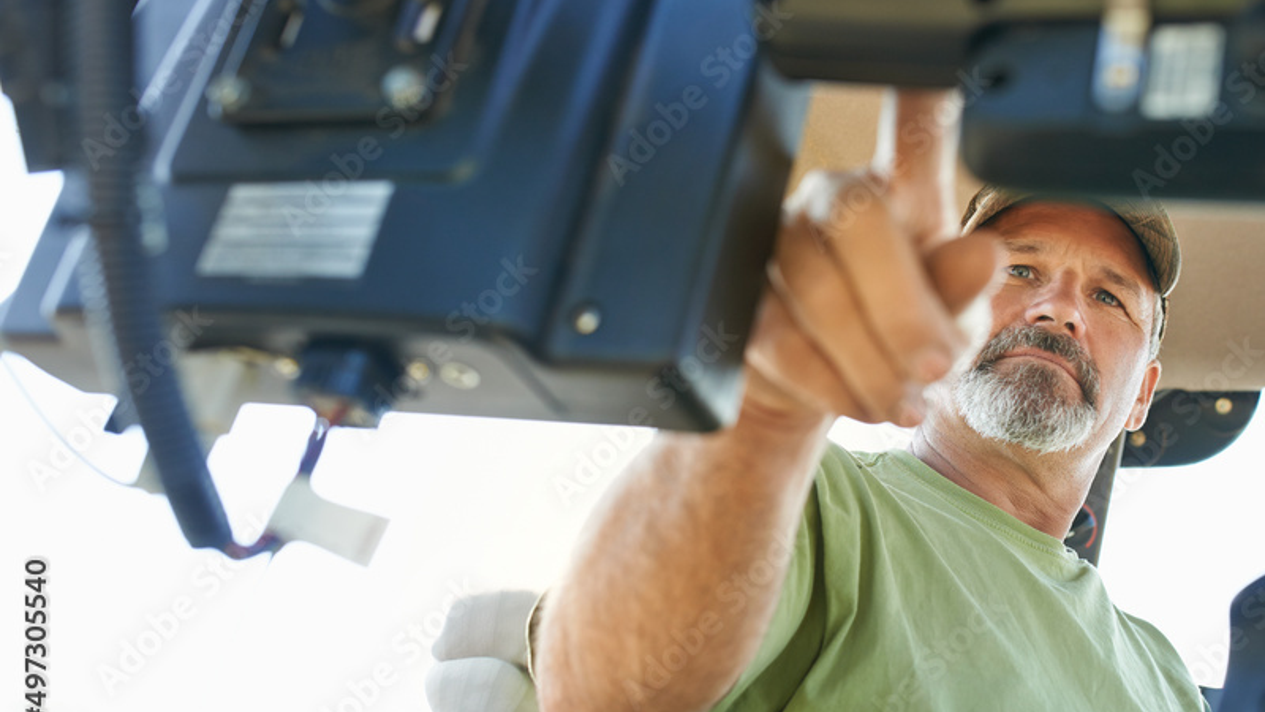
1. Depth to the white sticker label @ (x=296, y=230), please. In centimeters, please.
86
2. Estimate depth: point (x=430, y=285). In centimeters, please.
84
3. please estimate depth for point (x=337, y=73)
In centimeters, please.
89
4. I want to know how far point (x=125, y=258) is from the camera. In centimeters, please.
81
